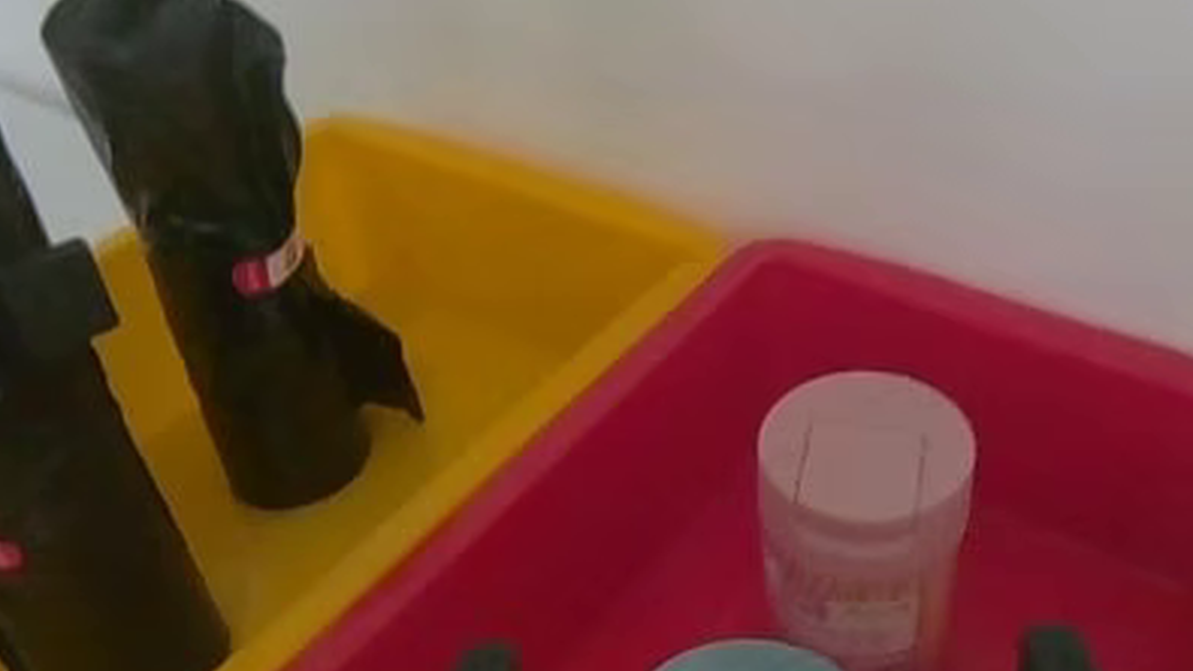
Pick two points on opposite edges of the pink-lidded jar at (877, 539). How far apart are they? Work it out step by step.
Actual span ≈ 4.5 cm
Edge pixels: (762, 539), (961, 539)
Span in pixels = 961 - 762 = 199 px
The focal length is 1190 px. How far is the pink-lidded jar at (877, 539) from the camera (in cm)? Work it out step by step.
Distance from the camera = focal length * actual span / span in pixels = 1190 * 4.5 / 199 = 26.9 cm
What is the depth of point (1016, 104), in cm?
30.4
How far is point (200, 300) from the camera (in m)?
0.32
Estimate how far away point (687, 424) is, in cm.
33.9
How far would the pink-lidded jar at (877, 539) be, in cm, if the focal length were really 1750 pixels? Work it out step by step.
Distance from the camera = focal length * actual span / span in pixels = 1750 * 4.5 / 199 = 39.6 cm
